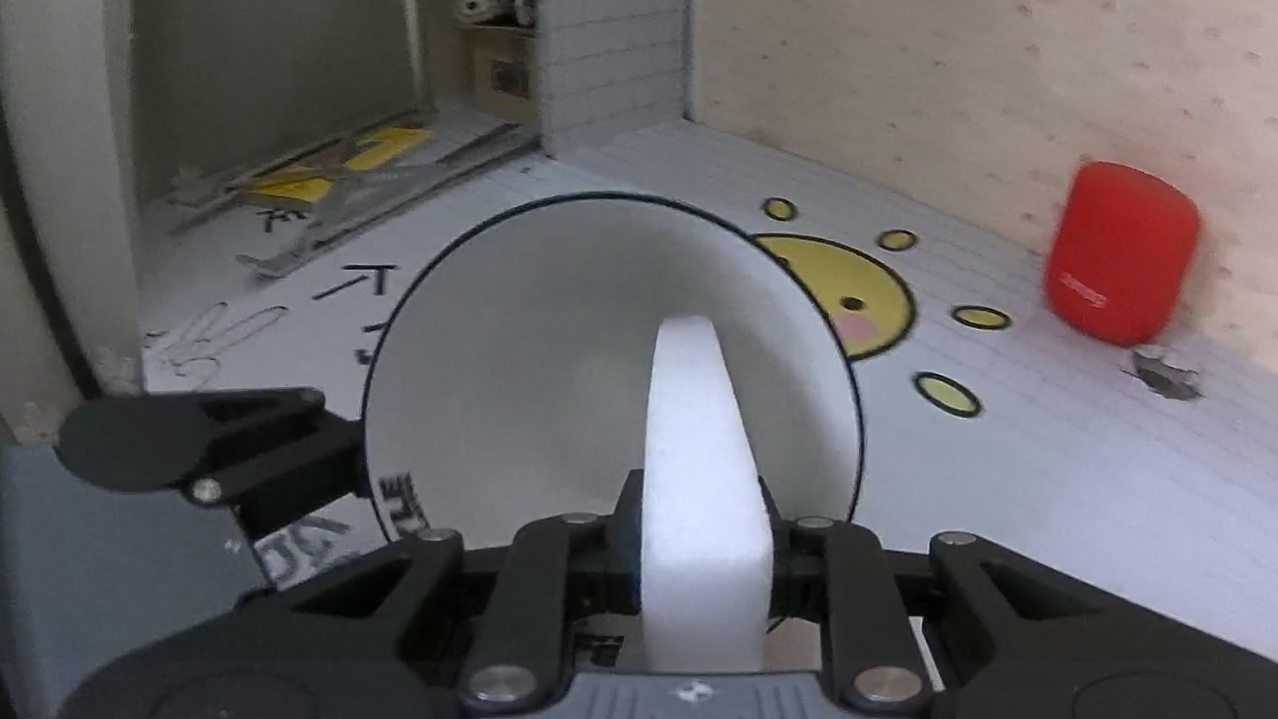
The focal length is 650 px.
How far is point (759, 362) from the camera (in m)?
0.172
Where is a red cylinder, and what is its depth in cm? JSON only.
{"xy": [1124, 242], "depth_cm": 30.5}
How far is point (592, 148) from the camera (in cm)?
54.0
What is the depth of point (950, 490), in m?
0.249
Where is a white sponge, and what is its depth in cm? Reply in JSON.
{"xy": [708, 548], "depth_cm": 9.4}
